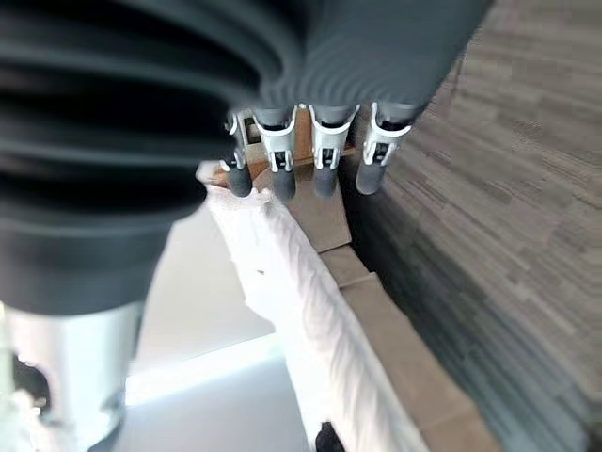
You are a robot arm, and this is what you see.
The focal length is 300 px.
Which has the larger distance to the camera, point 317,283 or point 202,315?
point 202,315

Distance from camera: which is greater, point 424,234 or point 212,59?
point 424,234

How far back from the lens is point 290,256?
44.5 inches

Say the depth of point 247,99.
3.0 inches

